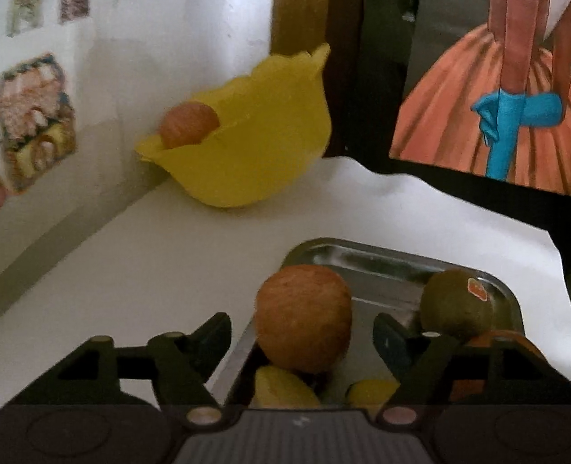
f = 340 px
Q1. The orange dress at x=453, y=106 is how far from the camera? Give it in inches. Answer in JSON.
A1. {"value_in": 23.6}

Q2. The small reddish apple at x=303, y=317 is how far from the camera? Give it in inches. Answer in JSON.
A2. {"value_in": 6.2}

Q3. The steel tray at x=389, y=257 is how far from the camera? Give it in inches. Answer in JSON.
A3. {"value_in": 10.8}

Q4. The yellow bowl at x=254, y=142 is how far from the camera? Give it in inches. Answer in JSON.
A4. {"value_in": 10.0}

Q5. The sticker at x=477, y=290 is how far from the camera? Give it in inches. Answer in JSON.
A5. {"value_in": 7.6}

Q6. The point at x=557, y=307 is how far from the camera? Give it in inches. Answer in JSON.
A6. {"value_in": 9.7}

